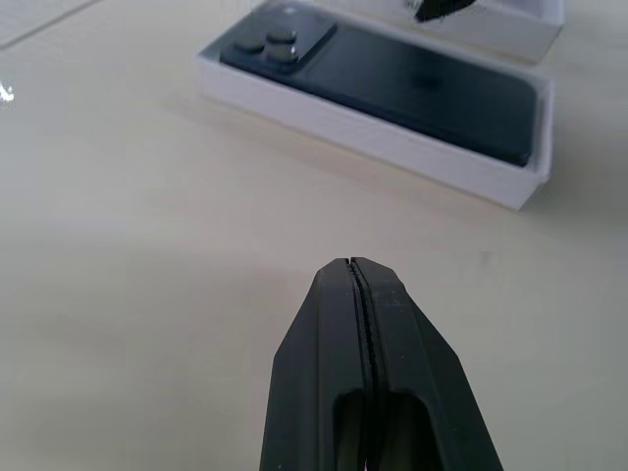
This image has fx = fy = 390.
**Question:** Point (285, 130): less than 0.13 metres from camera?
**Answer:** No

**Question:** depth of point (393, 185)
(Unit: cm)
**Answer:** 18

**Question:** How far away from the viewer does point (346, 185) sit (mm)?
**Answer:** 181

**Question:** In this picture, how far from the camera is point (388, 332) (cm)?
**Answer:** 7

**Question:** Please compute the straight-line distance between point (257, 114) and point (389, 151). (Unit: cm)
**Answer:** 7

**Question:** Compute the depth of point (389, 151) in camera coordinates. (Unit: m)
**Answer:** 0.18

